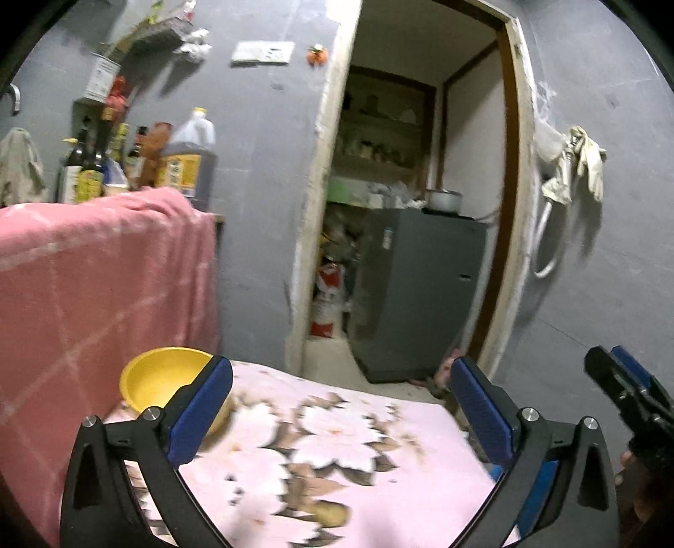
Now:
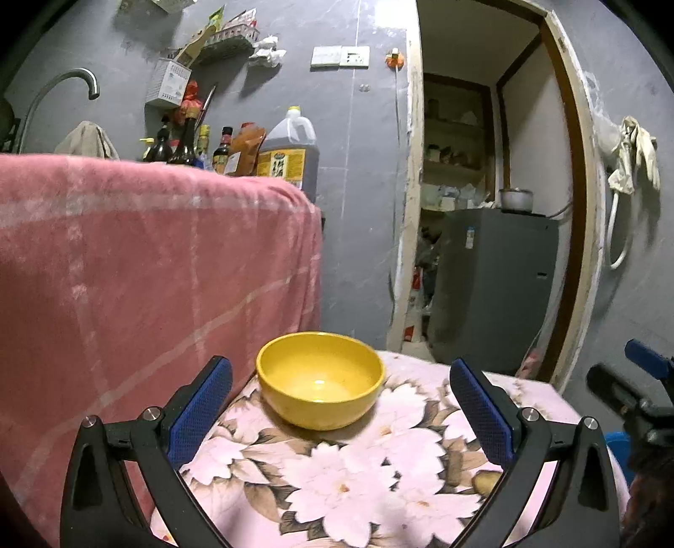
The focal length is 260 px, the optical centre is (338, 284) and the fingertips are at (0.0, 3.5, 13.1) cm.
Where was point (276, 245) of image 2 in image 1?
[146, 264]
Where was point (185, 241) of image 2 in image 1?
[46, 283]
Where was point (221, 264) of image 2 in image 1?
[83, 294]
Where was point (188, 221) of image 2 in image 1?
[46, 266]
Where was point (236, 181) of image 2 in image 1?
[102, 209]
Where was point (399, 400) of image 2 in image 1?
[253, 418]
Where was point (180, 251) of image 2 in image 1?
[42, 292]
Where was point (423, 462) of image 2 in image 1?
[265, 482]
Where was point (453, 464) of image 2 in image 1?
[295, 488]
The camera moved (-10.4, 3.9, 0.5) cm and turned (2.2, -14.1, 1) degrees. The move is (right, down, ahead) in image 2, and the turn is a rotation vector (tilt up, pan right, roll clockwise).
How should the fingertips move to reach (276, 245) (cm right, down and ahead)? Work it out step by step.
Same point in image 1: (146, 264)
Lens distortion: too large to triangulate
Depth ≈ 33.3 cm
Right of the camera ≈ -8.2 cm
Down from the camera ≈ -5.0 cm
Offset = (right, down, depth) - fingertips = (-8.2, -5.0, 33.3) - (0.0, 3.5, 13.1) = (-8.2, -8.5, 20.2) cm
Would closing now pinch that exact spot? no
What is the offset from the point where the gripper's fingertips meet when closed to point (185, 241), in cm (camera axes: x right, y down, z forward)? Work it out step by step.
Same point in image 1: (46, 283)
Lens distortion: too large to triangulate
Depth ≈ 16.0 cm
Right of the camera ≈ -10.9 cm
Down from the camera ≈ -3.1 cm
Offset = (right, down, depth) - fingertips = (-10.9, -3.1, 16.0) - (0.0, 3.5, 13.1) = (-10.9, -6.6, 2.9) cm
Would closing now pinch that exact spot? no
